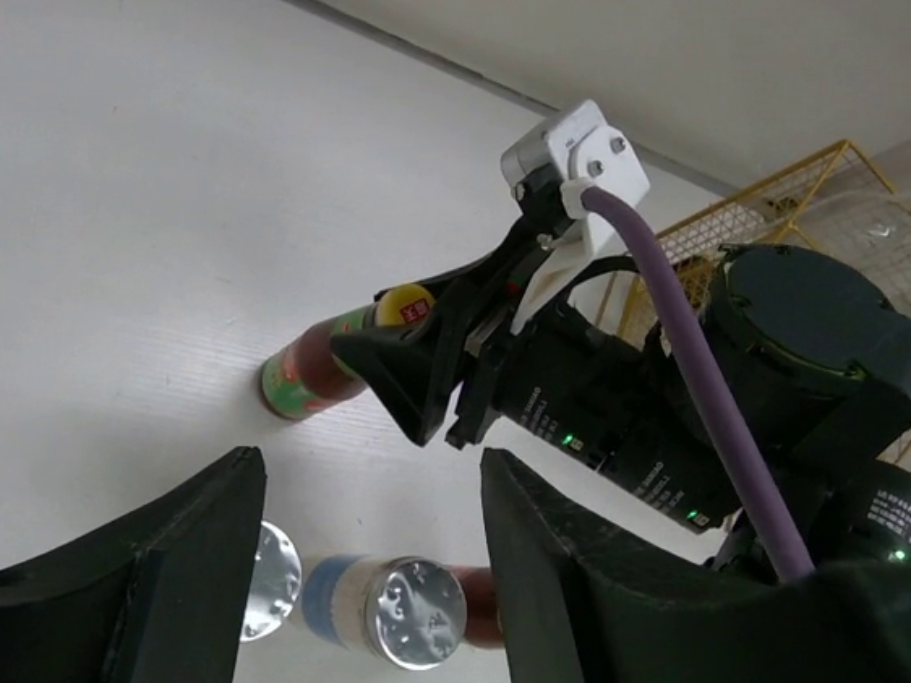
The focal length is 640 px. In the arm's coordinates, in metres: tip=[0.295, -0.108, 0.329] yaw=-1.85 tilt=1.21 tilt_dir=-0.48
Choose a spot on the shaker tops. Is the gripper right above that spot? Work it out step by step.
Shaker tops: pixel (417, 610)
Spot straight below the gripper: (165, 530)
Gap right in the image ≈ 0.111 m
Gap up in the image ≈ -0.047 m
Image right, in the arm's axes = (cos(yaw), sin(yaw)) = (cos(-1.85), sin(-1.85)) = (-0.276, -0.961)
Image up, in the arm's axes = (-sin(yaw), cos(yaw)) = (0.961, -0.276)
Move = gap right · image right + gap up · image up = 0.111 · (-0.276, -0.961) + (-0.047) · (0.961, -0.276) = (-0.076, -0.094) m
New position = tip + move = (0.295, -0.108) + (-0.076, -0.094) = (0.219, -0.202) m
Distance to move = √((-0.076)² + (-0.094)²) = 0.121 m
Lined up (within 0.02 m)? 0.121 ≥ 0.02, so no
